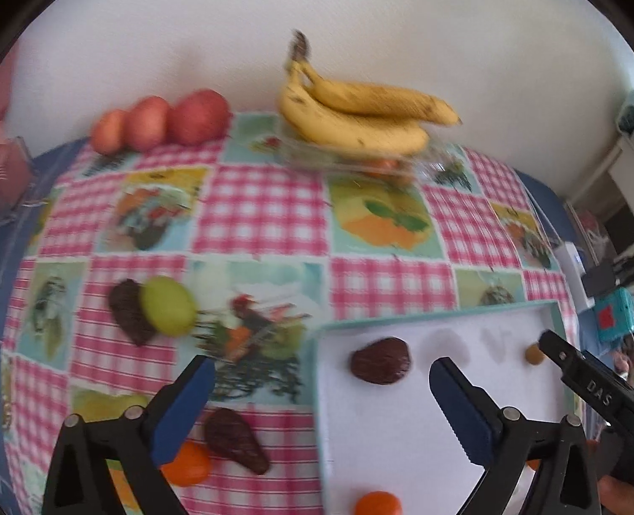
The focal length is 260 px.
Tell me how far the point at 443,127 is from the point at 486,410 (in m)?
0.418

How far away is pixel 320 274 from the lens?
0.689ft

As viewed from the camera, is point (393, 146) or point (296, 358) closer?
point (296, 358)

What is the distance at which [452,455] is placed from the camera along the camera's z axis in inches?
5.67

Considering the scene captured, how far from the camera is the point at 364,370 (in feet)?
0.523

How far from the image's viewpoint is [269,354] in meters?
0.178

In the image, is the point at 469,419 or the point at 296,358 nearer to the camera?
the point at 469,419

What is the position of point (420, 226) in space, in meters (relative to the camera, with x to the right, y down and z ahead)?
(0.105, -0.034, 0.250)

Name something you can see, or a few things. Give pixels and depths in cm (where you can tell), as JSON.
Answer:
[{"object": "clear plastic box", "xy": [358, 161]}, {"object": "orange", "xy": [186, 464], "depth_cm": 10.4}, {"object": "white tray", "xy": [437, 319], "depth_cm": 18.8}, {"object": "green fruit", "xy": [167, 306], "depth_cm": 15.3}, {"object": "dark avocado", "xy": [380, 360], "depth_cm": 15.8}, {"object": "small brown fruit", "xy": [535, 355], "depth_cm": 18.0}]

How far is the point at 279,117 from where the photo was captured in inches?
9.17

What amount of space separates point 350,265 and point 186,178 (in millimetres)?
196

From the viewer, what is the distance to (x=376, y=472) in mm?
137

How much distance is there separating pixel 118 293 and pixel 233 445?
0.137m

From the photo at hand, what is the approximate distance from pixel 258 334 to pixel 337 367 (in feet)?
0.209

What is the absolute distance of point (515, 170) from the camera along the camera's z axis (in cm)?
38.1

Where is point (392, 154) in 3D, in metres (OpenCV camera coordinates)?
(0.074, -0.103, 0.234)

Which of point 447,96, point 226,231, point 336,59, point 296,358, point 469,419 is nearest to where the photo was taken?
point 469,419

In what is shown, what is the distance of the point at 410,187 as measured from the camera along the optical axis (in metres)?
0.286
